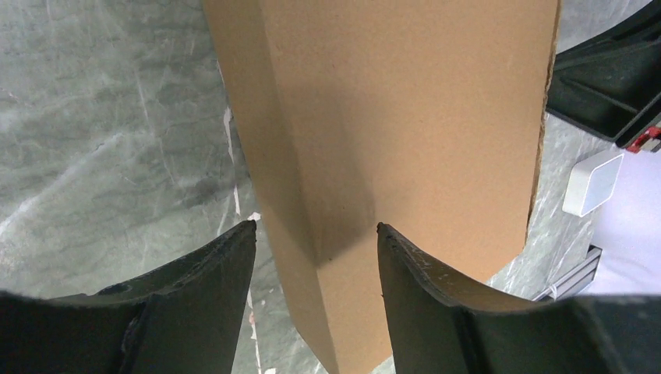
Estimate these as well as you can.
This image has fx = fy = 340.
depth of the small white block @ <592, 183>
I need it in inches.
About 17.0 inches.

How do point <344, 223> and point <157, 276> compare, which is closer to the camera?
Point <157, 276>.

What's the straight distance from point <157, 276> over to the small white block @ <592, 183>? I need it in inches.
About 20.4 inches.

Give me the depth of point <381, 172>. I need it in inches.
About 6.0 inches.

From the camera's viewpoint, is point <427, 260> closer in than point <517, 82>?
Yes.

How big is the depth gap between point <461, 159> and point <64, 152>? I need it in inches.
About 1.9 inches.

